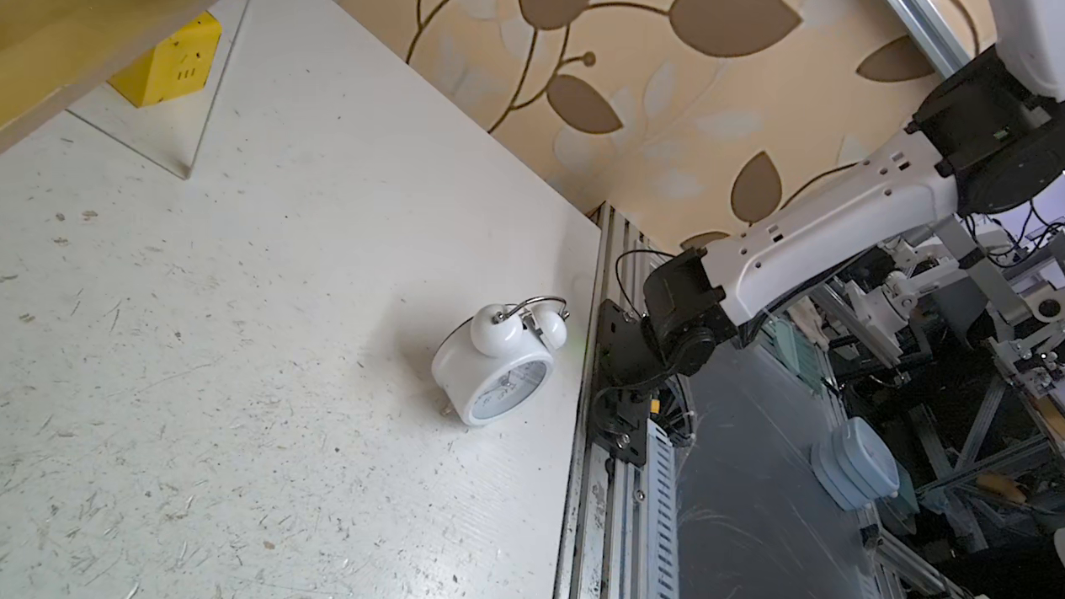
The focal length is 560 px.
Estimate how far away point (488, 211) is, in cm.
61.7
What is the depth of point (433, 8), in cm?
70.3
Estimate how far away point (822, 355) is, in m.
1.086
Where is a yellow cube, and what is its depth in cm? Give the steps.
Location: (172, 72)
Endpoints: (130, 101), (219, 39)
Size in the image = sqrt((219 - 130)^2 + (101 - 39)^2) = 108 px
Actual size: about 7.4 cm
Depth = focal length * actual size / size in the image = 560 * 7.4 / 108 = 38.4 cm
